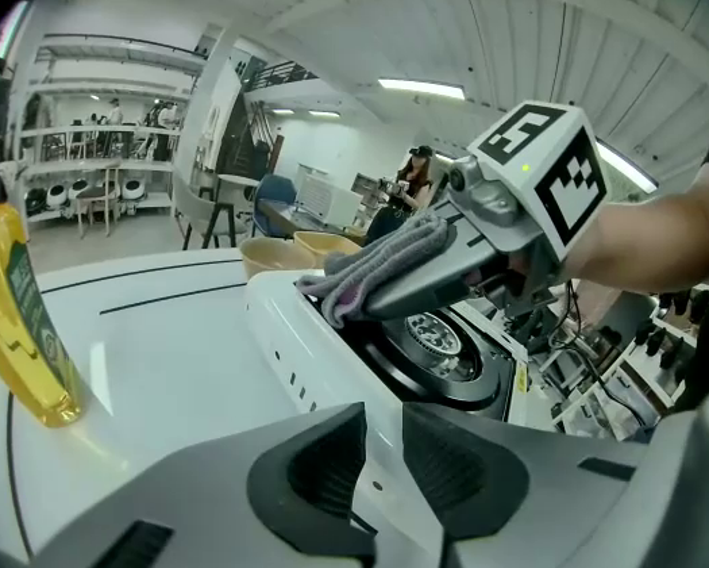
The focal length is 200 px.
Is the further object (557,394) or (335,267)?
(557,394)

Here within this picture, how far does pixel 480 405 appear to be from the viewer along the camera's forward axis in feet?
0.403

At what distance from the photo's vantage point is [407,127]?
4.195 metres

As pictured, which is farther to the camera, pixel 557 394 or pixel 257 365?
pixel 557 394

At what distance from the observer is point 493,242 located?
0.102m

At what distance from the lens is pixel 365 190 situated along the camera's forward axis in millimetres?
5043

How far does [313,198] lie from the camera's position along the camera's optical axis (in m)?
1.461

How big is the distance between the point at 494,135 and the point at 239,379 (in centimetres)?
29.4

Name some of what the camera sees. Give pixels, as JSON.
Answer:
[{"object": "round burner", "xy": [432, 341]}]

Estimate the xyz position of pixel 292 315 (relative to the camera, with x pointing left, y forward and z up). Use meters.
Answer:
(0.048, 0.156, -0.024)

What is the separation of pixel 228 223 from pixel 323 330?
1495 mm

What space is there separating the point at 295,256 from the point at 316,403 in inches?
11.48

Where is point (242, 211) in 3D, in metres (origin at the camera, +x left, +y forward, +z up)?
(1.813, 3.104, 1.178)

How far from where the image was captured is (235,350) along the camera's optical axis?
206 mm

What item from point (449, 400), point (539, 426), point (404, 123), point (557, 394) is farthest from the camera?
point (404, 123)

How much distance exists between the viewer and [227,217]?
132.3cm

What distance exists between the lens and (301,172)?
18.909 ft

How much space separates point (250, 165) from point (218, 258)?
3.182 metres
